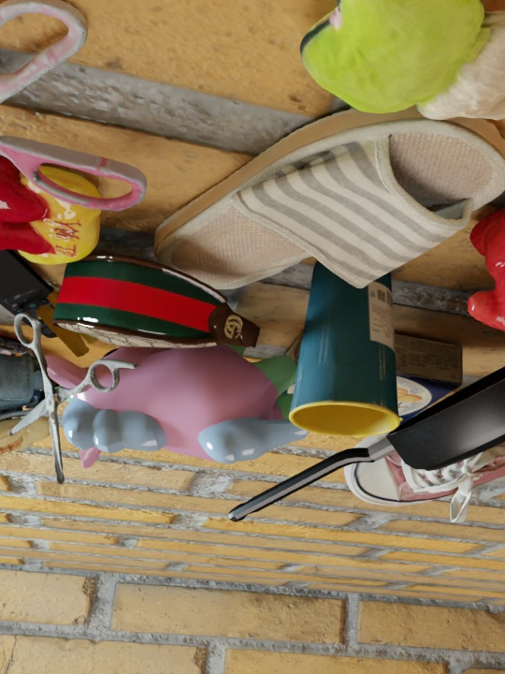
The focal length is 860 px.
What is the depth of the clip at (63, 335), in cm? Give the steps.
Edges: (47, 298), (82, 356)
Physical span across the line of sight ≈ 5.5 cm
Span in pixels = √((82 − 47)² + (356 − 298)²) = 68 px
Distance = focal length × physical span ÷ span in pixels = 860 × 5.5 ÷ 68 = 69.6 cm
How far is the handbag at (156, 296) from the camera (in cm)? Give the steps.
Edges: (58, 290), (259, 329)
Physical span across the line of sight ≈ 15.2 cm
Span in pixels = √((259 − 58)² + (329 − 290)²) = 205 px
Distance = focal length × physical span ÷ span in pixels = 860 × 15.2 ÷ 205 = 63.8 cm
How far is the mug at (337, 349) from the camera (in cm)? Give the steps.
Edges: (388, 274), (363, 437)
Physical span across the line of sight ≈ 12.0 cm
Span in pixels = √((388 − 363)² + (437 − 274)²) = 165 px
Distance = focal length × physical span ÷ span in pixels = 860 × 12.0 ÷ 165 = 62.5 cm
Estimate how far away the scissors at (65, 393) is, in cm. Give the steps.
Edges: (130, 363), (58, 482)
Physical span across the line of sight ≈ 11.0 cm
Span in pixels = √((130 − 58)² + (482 − 363)²) = 139 px
Distance = focal length × physical span ÷ span in pixels = 860 × 11.0 ÷ 139 = 68.1 cm
